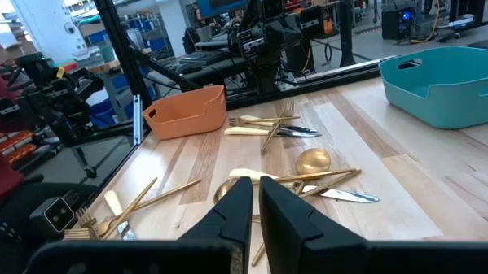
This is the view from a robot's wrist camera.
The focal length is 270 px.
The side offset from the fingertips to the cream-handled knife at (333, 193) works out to 4.8 in to the right.
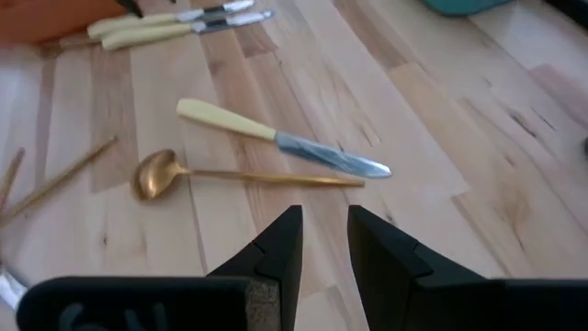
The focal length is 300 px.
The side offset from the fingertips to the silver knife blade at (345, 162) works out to 1.2 in to the right.
